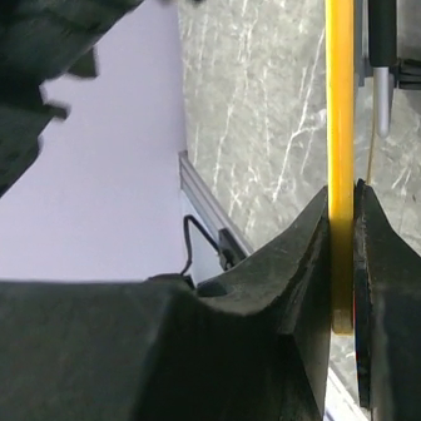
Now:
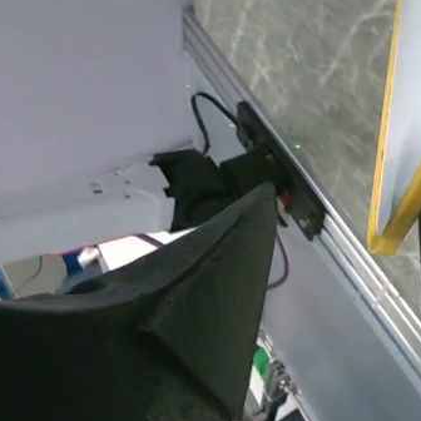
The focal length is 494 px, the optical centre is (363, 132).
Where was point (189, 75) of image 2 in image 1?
[185, 210]
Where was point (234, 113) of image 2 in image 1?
[216, 239]
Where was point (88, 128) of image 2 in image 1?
[91, 267]
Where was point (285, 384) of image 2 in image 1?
out of view
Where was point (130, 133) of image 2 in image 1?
[132, 271]
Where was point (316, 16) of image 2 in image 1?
[264, 141]
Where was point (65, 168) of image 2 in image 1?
hidden
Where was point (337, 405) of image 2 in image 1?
out of view
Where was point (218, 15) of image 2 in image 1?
[203, 154]
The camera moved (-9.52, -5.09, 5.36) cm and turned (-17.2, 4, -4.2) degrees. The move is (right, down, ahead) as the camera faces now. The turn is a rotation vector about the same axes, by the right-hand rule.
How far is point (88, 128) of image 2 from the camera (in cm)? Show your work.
Match in image 1: (91, 267)
Lens distortion: small
Without the rotation = (91, 267) rotated by (17.2, -4, 4.2) degrees = (49, 96)
Parallax in x = 49 − 88 = -39 px
Pixels from centre = 49 − 363 = -314 px
Depth = (focal length × move right − pixels from centre × move ahead) / parallax = (494 × (-9.52) − (-314) × 5.36) / (-39) = (-4702.88 − (-1683.04)) / (-39) = -3019.84 / (-39) = 77.4 cm
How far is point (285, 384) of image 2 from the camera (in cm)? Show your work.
Match in image 1: out of view, so can't triangulate
Estimated depth ≈ 91.4 cm
